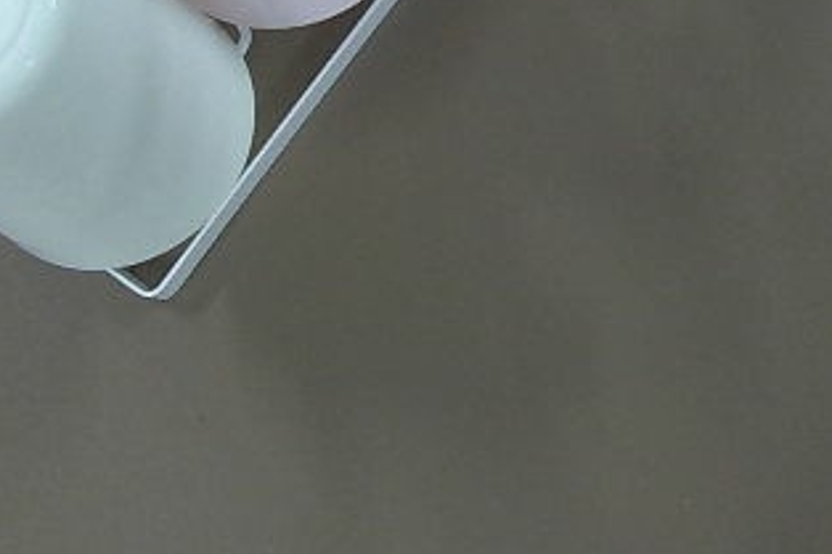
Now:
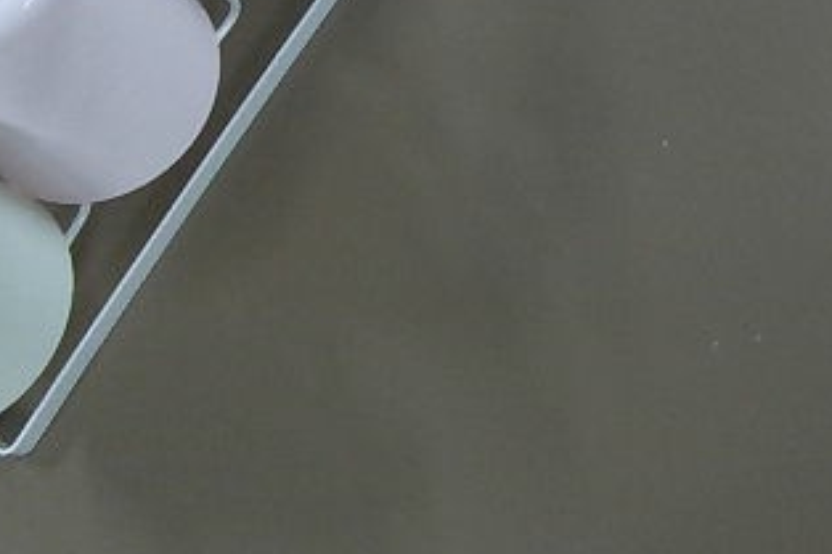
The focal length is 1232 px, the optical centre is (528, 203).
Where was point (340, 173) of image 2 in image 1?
[519, 28]
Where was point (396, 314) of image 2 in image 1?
[571, 185]
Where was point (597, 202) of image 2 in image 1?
[799, 83]
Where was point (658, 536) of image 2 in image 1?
out of view
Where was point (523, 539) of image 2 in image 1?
[692, 437]
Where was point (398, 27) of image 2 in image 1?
out of view
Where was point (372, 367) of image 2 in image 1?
[541, 240]
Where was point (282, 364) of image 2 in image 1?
[445, 228]
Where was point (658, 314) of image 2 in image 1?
out of view
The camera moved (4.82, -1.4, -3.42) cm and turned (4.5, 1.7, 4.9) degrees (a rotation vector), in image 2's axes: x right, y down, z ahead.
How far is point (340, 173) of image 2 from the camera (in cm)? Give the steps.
In image 1: (519, 28)
Lens distortion: small
Corrected for the turn = (519, 28) rotated by (-4.5, -1.7, -4.9) degrees = (472, 129)
Disparity in x = 472 − 340 = 132 px
Pixels from centre = 472 − 528 = -56 px
Depth = (focal length × move right − pixels from centre × move ahead) / disparity = (1232 × 4.82 − (-56) × (-3.42)) / 132 = (5938.24 − 191.52) / 132 = 5746.72 / 132 = 43.5 cm
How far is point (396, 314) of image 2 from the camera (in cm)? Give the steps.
In image 1: (571, 185)
Lens distortion: small
Corrected for the turn = (571, 185) rotated by (-4.5, -1.7, -4.9) degrees = (537, 280)
Disparity in x = 537 − 396 = 141 px
Pixels from centre = 537 − 528 = 9 px
Depth = (focal length × move right − pixels from centre × move ahead) / disparity = (1232 × 4.82 − 9 × (-3.42)) / 141 = (5938.24 − (-30.78)) / 141 = 5969.02 / 141 = 42.3 cm
